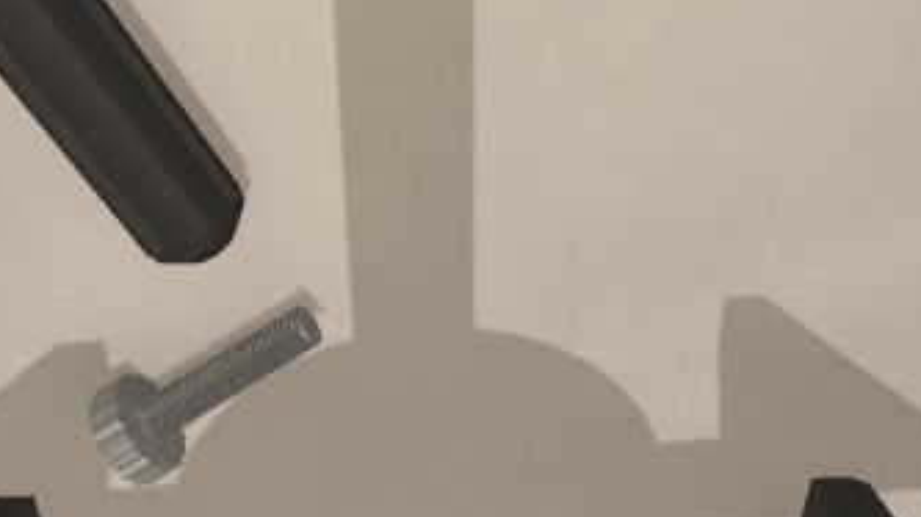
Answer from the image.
what depth is the bolt at
~14.6 cm
In order to align with the bolt, should the arm translate left or right?
left
Could you tell me how far to the left or right the point at (217, 120) is from the fingers?
left: 2.5 cm
